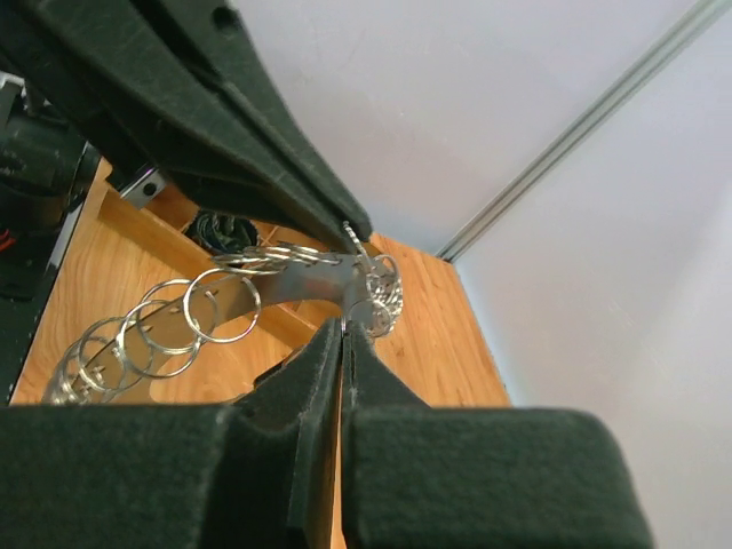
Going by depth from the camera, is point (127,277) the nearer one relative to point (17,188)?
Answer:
Nope
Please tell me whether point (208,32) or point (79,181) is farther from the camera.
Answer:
Point (79,181)
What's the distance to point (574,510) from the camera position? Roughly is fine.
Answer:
29 millimeters
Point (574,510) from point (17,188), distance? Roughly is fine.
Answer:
495 millimeters
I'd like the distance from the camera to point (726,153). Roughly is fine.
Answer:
650 millimeters
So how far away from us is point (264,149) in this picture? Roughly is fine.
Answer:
143 millimeters
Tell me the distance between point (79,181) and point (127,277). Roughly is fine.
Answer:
126 millimeters
